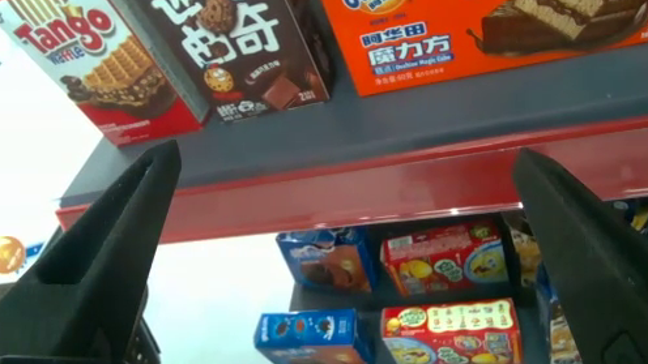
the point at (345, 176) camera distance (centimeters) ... 24.8
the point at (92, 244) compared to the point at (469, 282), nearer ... point at (92, 244)
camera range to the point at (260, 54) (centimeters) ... 26.1
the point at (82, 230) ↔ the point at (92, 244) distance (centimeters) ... 0.4
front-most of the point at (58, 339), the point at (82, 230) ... point at (58, 339)
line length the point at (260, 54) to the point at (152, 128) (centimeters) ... 12.6
